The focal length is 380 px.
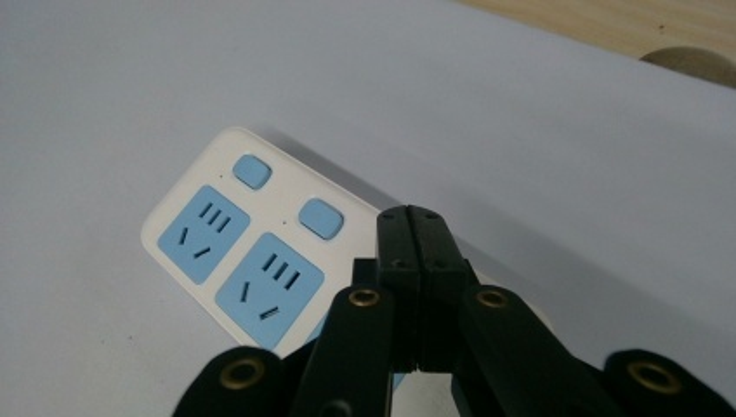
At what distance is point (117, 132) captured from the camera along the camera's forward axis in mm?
242

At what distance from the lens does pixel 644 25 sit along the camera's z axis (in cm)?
19.9

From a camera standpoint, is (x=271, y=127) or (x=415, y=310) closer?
(x=415, y=310)

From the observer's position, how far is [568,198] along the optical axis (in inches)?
6.15

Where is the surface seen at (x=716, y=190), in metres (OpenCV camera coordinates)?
(0.131, -0.007, 0.141)

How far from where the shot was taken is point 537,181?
0.531ft

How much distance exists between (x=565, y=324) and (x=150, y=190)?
22.0 centimetres

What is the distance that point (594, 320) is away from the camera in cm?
13.8

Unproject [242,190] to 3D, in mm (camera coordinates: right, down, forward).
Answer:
(-54, -8, 163)

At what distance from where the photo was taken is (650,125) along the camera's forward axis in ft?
0.515

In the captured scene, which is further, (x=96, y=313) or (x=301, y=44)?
(x=301, y=44)

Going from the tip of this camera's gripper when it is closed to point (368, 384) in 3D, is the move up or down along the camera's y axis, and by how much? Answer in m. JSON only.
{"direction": "down", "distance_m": 0.017}

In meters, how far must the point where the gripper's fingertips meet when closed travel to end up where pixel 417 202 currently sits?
0.063

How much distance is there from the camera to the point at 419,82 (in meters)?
0.196

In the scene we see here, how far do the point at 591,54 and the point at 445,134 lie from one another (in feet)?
0.256

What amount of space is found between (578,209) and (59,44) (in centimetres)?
38.6

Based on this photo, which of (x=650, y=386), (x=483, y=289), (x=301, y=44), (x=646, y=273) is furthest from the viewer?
(x=301, y=44)

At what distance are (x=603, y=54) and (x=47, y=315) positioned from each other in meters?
0.312

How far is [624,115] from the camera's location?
16.2 centimetres

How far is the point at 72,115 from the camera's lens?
26.2 centimetres

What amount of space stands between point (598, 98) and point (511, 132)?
40 millimetres

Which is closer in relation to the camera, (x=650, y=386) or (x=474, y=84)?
(x=650, y=386)

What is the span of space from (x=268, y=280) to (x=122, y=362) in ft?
0.324

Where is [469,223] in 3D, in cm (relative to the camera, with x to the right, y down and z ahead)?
(4.4, 0.6, 16.3)

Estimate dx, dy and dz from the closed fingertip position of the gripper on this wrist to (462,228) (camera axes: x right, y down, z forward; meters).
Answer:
(0.032, 0.002, 0.051)

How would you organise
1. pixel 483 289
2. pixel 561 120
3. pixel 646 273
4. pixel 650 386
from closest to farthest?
pixel 650 386 < pixel 483 289 < pixel 646 273 < pixel 561 120

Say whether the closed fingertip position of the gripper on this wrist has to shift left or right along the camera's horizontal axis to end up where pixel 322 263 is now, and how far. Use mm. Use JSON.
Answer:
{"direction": "left", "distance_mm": 26}
